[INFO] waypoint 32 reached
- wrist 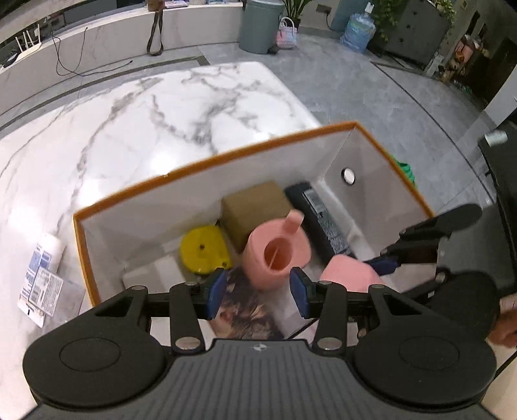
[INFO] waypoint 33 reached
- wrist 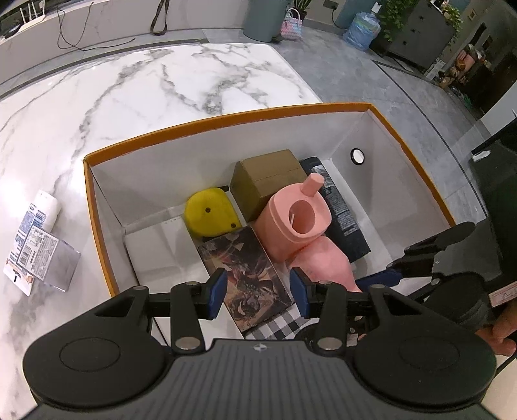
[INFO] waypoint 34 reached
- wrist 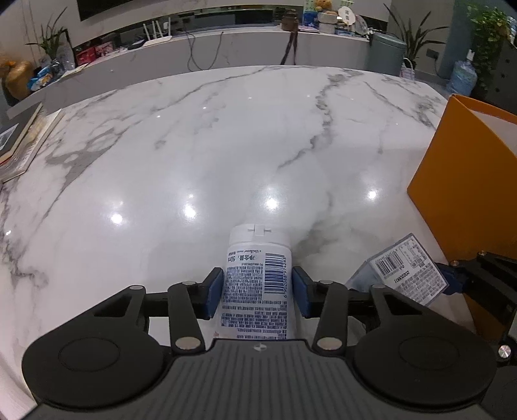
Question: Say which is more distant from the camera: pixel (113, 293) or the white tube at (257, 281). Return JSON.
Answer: {"estimate": "pixel (113, 293)"}

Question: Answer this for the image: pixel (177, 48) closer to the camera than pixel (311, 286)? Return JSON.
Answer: {"estimate": false}

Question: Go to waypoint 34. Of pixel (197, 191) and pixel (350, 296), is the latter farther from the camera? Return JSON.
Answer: {"estimate": false}

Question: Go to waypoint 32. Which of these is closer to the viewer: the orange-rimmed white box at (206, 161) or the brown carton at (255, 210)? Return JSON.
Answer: {"estimate": "orange-rimmed white box"}

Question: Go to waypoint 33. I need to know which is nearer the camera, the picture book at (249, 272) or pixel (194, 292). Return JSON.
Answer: {"estimate": "pixel (194, 292)"}

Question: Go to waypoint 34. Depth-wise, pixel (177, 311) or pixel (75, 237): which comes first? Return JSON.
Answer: {"estimate": "pixel (177, 311)"}

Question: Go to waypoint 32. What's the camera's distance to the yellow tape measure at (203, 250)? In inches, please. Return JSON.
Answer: {"estimate_in": 9.6}

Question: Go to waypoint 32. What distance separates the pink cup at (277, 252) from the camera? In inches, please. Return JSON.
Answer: {"estimate_in": 8.7}

